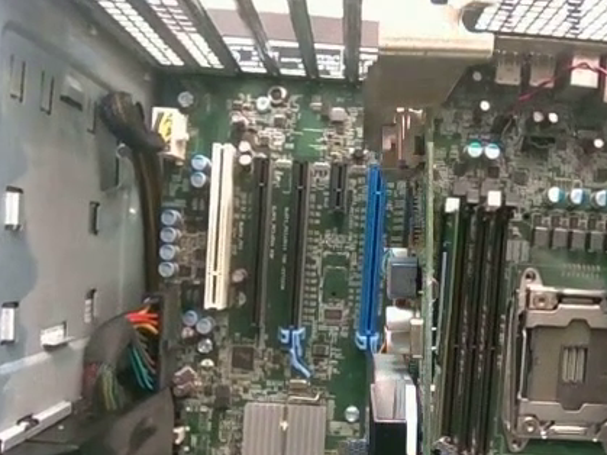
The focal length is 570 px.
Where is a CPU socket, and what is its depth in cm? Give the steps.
Pixel: (571, 339)
Edge pixels: (569, 439), (576, 290)
Size in pixels = √((576 - 569)² + (439 - 290)²) = 149 px
True size ≈ 8.3 cm
Distance from the camera = focal length · true size / size in pixels = 570 · 8.3 / 149 = 31.8 cm
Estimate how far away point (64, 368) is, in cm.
22.9
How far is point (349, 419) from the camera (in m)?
0.314
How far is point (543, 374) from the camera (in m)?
0.315
